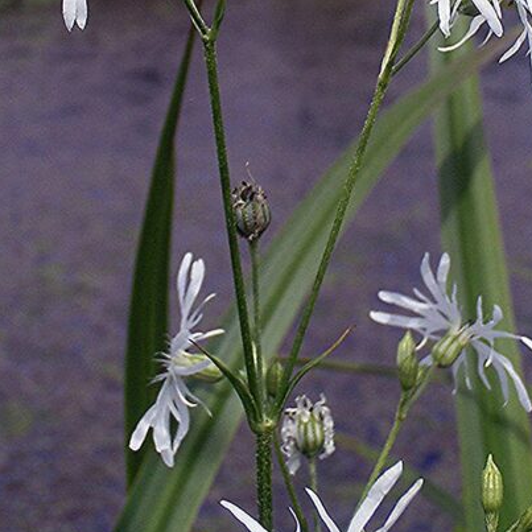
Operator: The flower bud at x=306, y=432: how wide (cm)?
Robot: 0.9 cm.
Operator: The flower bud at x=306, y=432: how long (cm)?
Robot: 1.3 cm.
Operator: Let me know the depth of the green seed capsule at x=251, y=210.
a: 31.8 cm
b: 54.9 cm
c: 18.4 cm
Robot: a
